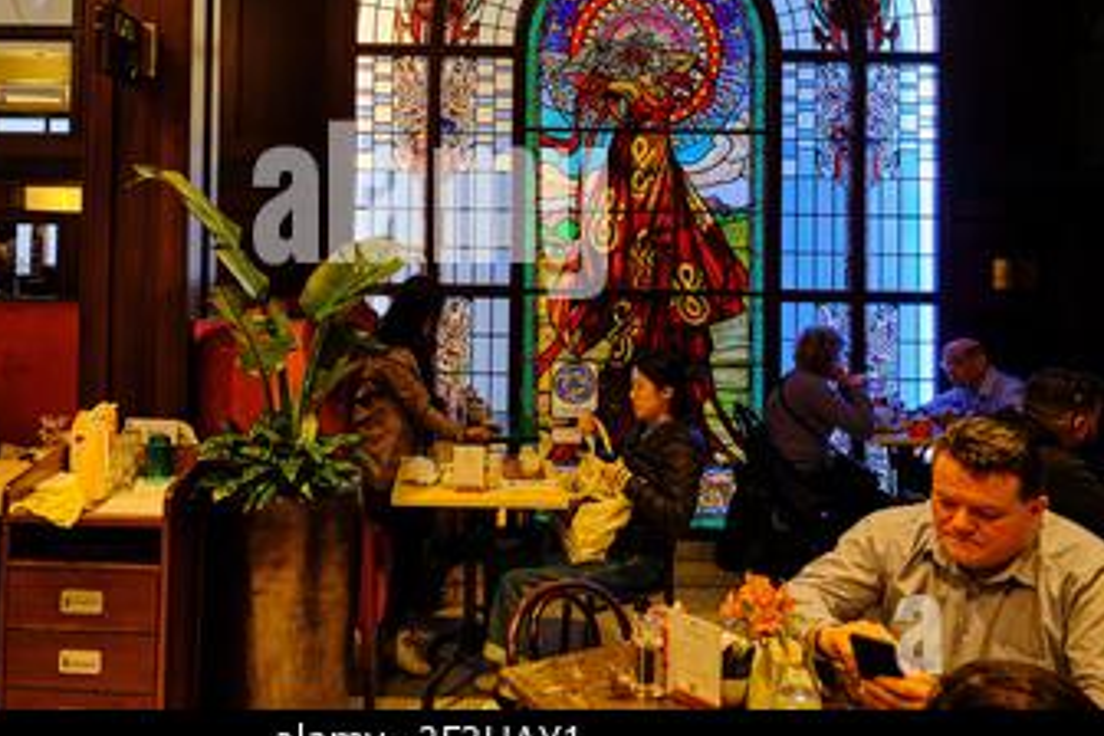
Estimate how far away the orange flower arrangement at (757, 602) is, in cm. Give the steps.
Endpoints: (720, 606), (794, 606)
True size ≈ 16.3 cm
Size in pixels = 794 - 720 = 74 px
Focal length ≈ 980 px
Distance from the camera = focal length · true size / size in pixels = 980 · 16.3 / 74 = 215.9 cm
